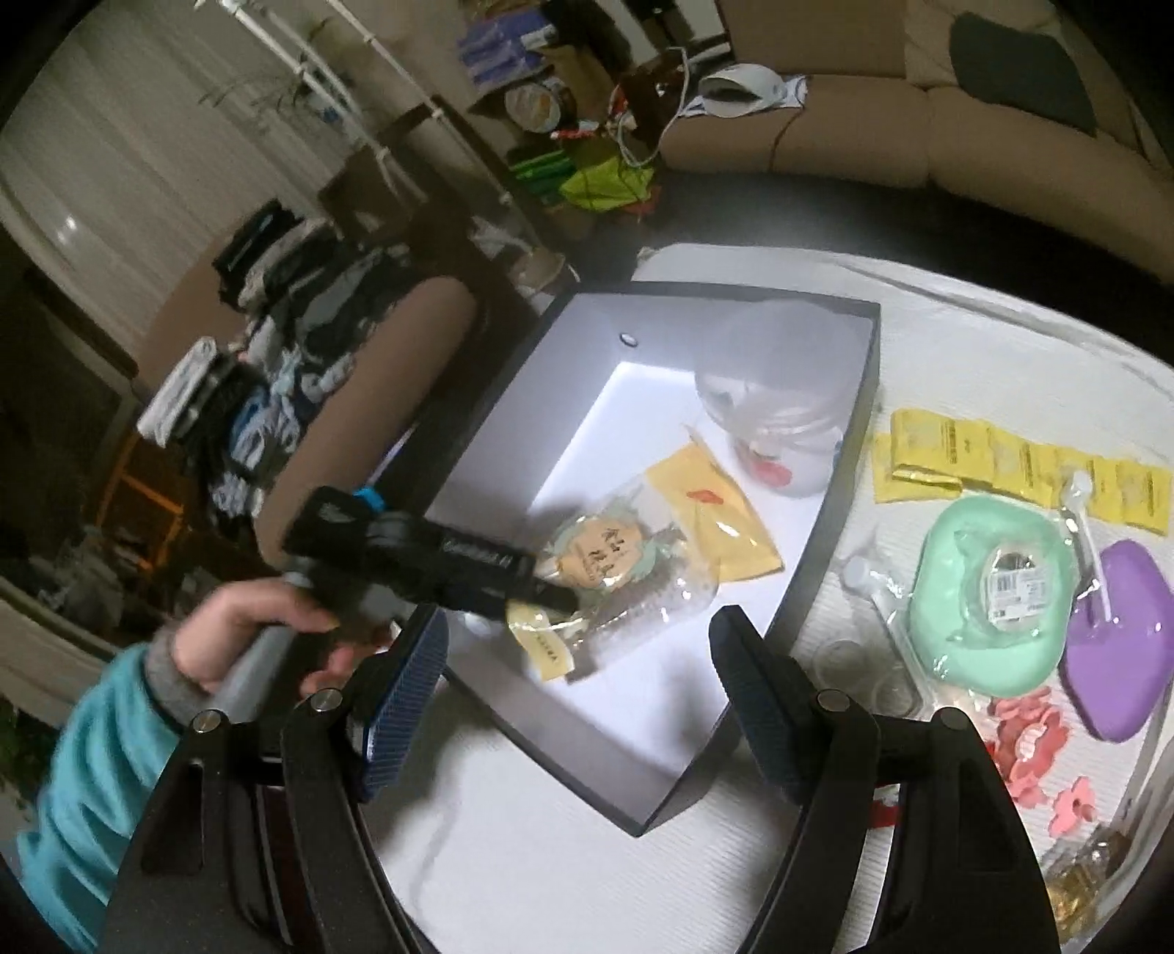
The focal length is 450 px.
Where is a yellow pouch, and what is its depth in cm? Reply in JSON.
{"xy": [715, 514], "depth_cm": 31.4}
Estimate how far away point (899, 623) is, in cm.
20.4
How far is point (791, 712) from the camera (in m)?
0.072
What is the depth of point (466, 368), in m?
0.881
